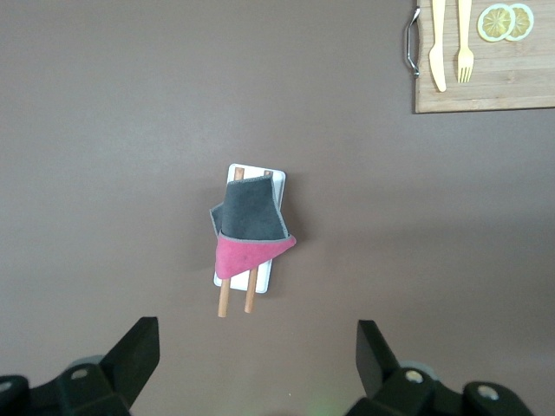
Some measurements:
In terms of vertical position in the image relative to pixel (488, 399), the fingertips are further up.
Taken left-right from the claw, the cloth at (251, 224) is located 4 centimetres left.
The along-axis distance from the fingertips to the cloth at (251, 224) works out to 36 centimetres.
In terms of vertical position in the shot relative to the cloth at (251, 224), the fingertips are further down.
